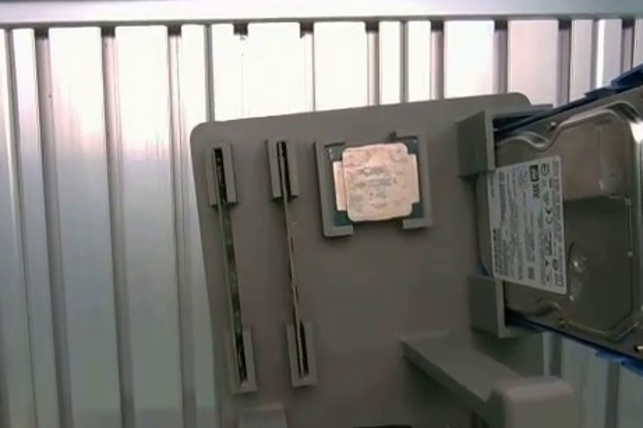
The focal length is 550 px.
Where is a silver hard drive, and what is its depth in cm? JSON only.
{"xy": [565, 202], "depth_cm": 23.7}
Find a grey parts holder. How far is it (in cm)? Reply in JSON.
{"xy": [361, 321], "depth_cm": 34.0}
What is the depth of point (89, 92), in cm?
33.2
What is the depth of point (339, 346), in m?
0.34
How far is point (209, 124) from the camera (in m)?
0.33
